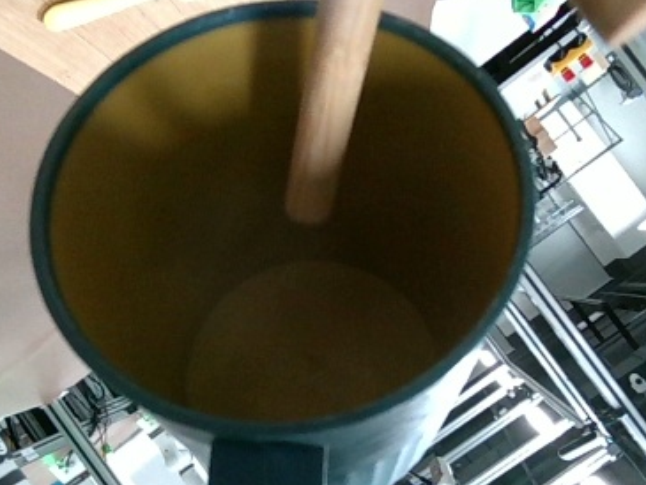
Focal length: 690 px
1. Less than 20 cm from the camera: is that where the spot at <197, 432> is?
yes
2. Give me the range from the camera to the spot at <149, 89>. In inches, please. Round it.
About 5 in from the camera.
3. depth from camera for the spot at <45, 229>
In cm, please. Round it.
11 cm from the camera.
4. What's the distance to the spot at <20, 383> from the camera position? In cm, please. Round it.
138 cm.
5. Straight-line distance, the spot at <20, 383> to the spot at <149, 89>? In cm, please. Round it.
My estimate is 141 cm.
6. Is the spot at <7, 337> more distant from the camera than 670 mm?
yes
